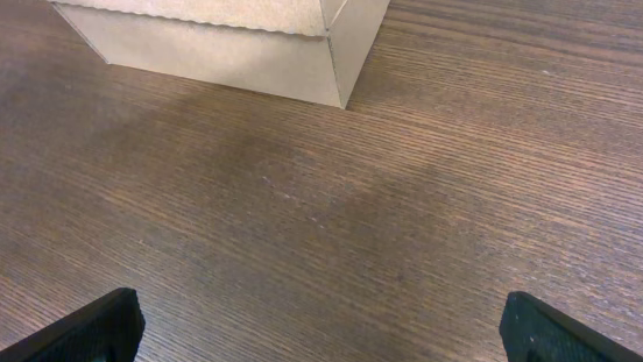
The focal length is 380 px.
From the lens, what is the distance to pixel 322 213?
0.20 metres

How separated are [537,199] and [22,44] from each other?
0.40 m

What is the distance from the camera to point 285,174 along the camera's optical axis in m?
0.21

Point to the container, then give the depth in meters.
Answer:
(210, 19), 0.187 meters

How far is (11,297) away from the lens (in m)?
0.21

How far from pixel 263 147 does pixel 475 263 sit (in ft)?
0.43

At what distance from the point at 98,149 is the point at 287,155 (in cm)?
13.1

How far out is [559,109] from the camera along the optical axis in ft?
0.66

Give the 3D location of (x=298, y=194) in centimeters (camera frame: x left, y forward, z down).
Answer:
(1.2, 20.7, 0.8)

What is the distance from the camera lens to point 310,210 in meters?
0.20

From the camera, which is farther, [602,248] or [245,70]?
[245,70]

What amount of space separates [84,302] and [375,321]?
154 millimetres

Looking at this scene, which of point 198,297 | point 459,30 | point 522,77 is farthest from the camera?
point 459,30

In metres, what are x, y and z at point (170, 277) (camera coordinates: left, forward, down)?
(0.079, 0.200, 0.051)

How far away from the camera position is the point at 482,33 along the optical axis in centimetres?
23.2

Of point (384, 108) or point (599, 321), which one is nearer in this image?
point (599, 321)

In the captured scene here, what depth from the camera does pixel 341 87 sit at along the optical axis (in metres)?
0.21

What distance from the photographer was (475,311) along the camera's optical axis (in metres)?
0.17
